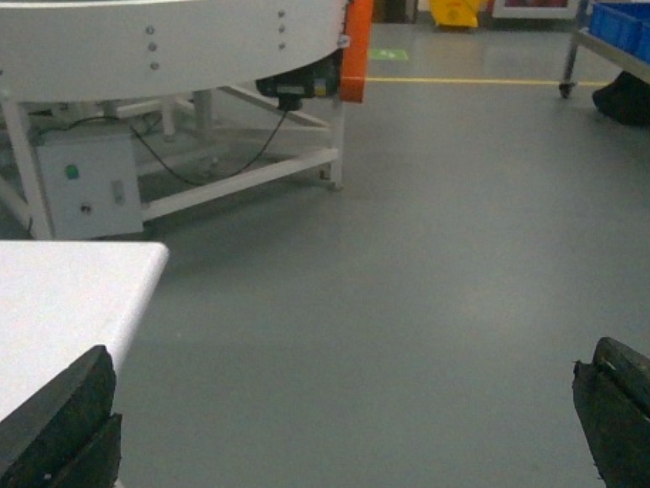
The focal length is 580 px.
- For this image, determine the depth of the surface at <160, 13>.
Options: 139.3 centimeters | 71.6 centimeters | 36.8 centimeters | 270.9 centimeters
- 139.3 centimeters
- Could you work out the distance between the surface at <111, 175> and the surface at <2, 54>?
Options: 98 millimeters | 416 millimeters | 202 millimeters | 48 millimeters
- 416 millimeters
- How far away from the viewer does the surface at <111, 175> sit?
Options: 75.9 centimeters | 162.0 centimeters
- 162.0 centimeters
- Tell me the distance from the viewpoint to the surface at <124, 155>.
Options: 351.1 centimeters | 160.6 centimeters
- 160.6 centimeters
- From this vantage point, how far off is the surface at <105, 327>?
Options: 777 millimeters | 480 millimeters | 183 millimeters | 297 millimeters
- 480 millimeters
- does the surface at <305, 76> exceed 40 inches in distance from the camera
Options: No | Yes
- Yes
